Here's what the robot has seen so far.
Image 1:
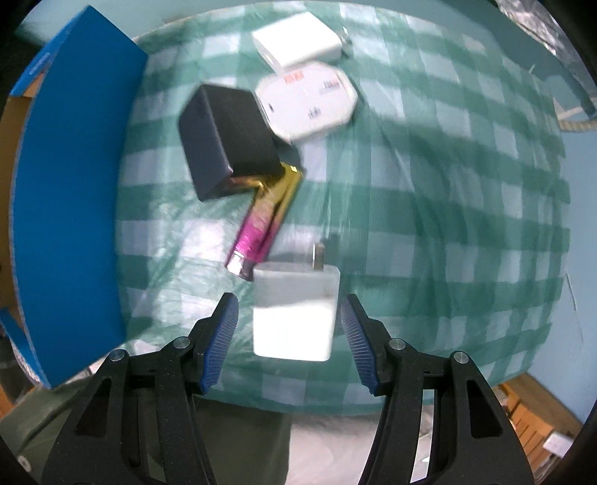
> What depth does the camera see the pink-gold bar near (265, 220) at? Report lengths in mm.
Roughly 144 mm
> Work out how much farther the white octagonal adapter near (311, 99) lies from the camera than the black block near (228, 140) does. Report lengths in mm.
Roughly 21 mm
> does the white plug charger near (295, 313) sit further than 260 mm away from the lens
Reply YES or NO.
NO
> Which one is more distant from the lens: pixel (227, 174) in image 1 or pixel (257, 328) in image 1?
Pixel (257, 328) in image 1
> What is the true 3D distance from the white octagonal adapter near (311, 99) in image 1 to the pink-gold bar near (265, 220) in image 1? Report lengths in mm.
Roughly 83 mm
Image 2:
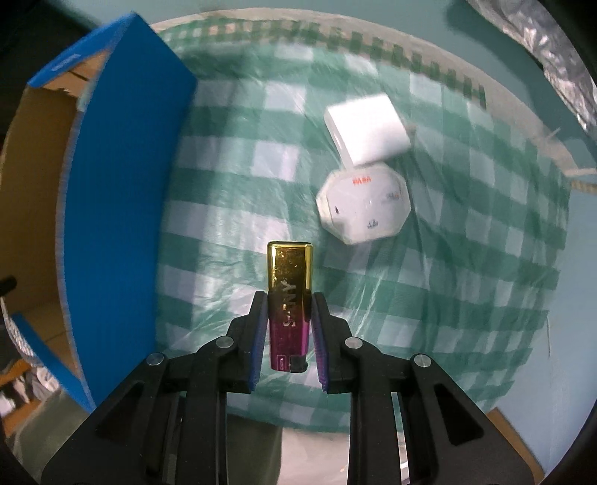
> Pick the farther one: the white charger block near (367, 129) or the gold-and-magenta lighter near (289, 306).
The white charger block
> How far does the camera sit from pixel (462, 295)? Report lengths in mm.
Roughly 170 mm
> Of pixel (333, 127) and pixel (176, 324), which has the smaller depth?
Pixel (333, 127)
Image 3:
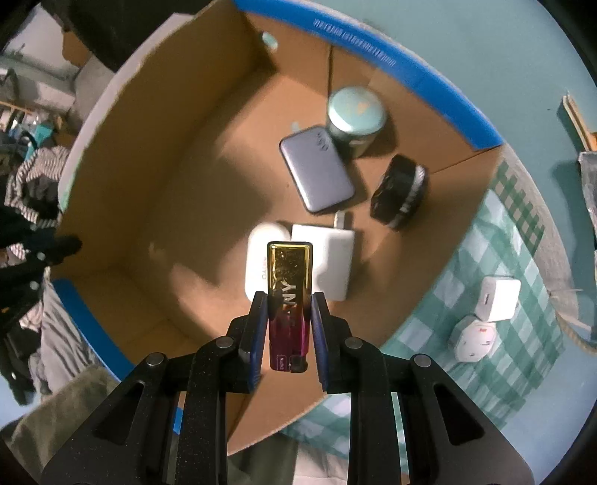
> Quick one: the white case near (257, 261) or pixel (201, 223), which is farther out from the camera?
Pixel (201, 223)
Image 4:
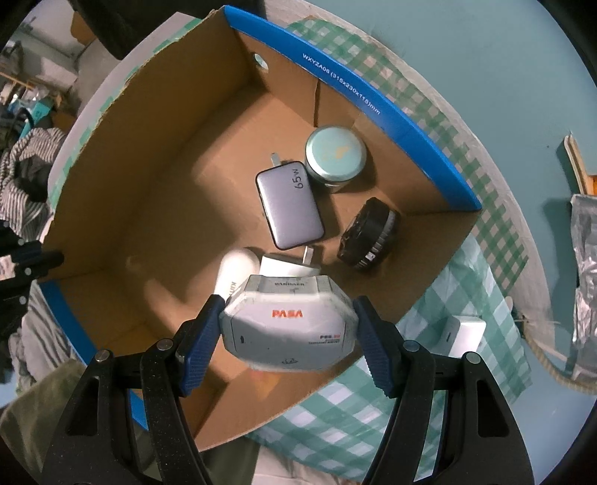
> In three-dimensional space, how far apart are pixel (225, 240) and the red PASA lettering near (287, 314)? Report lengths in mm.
Roughly 141 mm
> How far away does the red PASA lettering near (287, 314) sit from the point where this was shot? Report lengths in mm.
Roughly 96 mm
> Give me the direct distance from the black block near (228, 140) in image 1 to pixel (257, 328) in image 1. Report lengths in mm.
Roughly 108 mm
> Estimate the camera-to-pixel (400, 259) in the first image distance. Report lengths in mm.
Roughly 147 mm
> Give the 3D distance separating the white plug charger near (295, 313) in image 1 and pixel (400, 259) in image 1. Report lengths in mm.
Roughly 82 mm
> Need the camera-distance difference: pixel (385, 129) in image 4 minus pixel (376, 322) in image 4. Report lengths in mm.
Roughly 29 mm
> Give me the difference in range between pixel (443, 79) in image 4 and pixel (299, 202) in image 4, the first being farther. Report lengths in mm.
Roughly 216 mm
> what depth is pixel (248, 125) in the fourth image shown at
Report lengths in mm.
Roughly 209 mm
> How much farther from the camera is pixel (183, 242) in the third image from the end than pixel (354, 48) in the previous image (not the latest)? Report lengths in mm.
83 mm
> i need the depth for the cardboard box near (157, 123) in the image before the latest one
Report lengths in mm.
Roughly 157 mm
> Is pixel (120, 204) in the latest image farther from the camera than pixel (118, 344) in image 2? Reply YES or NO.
YES
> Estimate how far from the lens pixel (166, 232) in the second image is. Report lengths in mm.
Roughly 187 mm
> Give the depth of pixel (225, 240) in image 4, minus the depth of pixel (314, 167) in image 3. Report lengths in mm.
52 mm
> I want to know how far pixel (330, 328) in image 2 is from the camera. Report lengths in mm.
Roughly 87 mm
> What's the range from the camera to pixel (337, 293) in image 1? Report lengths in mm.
Roughly 125 mm
